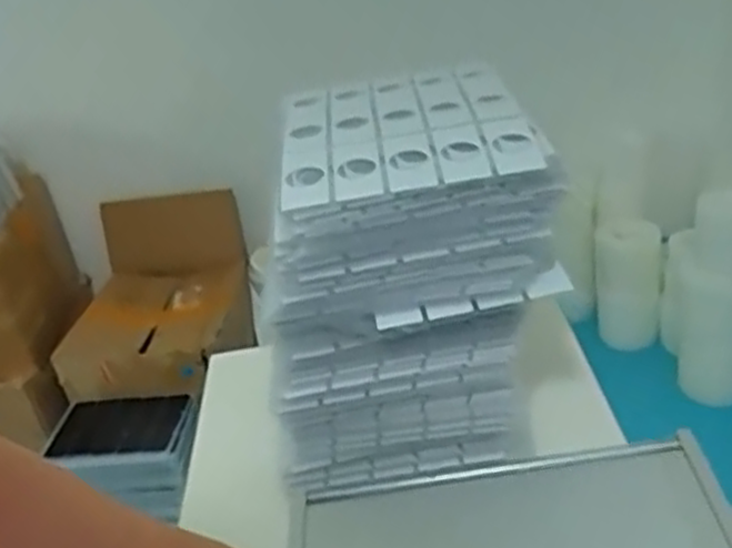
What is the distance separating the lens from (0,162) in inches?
80.69

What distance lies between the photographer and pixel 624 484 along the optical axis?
0.673 meters

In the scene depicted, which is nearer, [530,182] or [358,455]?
[530,182]

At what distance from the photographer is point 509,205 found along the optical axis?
726 mm

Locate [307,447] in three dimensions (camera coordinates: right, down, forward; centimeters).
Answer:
(-5.9, 17.5, 83.3)

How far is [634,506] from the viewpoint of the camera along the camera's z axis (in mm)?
673

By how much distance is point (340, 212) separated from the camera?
0.711m

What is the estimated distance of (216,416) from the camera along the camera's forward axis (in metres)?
1.167

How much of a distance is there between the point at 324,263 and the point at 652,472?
0.325 m

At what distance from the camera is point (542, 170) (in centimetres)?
70.7

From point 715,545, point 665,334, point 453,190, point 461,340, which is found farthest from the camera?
point 665,334

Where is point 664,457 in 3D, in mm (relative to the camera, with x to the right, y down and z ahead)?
(235, 145, 636)

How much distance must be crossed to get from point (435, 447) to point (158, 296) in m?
1.523

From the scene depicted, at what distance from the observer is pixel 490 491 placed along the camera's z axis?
2.559 feet

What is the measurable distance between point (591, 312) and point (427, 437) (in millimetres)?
1530

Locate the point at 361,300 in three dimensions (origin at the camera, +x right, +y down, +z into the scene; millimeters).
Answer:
(-4, 24, 750)

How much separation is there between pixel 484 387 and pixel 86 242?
1811 millimetres

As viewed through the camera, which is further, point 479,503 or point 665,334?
point 665,334

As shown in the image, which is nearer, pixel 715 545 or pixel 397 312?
pixel 715 545

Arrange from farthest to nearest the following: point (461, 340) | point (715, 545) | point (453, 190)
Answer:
1. point (461, 340)
2. point (453, 190)
3. point (715, 545)

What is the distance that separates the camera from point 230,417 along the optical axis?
115.3cm

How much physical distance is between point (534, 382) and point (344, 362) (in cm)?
29.9

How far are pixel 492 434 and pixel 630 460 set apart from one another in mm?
200
